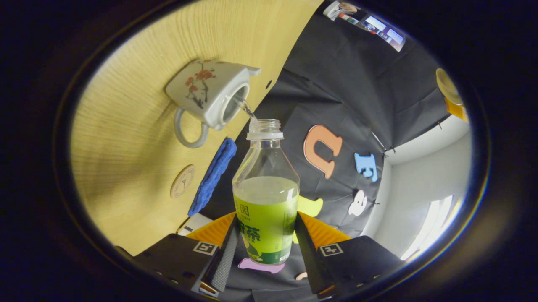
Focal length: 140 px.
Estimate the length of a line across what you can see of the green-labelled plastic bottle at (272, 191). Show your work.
Physical size ~ 5.5 cm
Edge pixels: (233, 190), (299, 193)
Apparent size = sqrt((299 - 233)**2 + (193 - 190)**2) = 66 px
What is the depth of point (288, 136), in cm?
78.7
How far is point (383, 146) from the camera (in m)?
1.237
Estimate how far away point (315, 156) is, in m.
0.833
